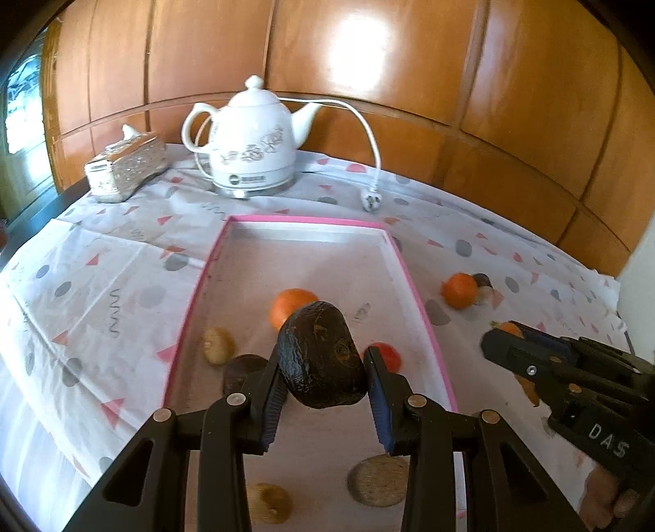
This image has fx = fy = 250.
the spot at [484, 423] camera distance (centimeters): 6.1
the spot at [427, 388] camera distance (centimeters): 17.2
the spot at [424, 433] camera distance (centimeters): 6.1
the spot at [390, 147] camera distance (centimeters): 42.6
the spot at [133, 355] camera distance (centimeters): 16.1
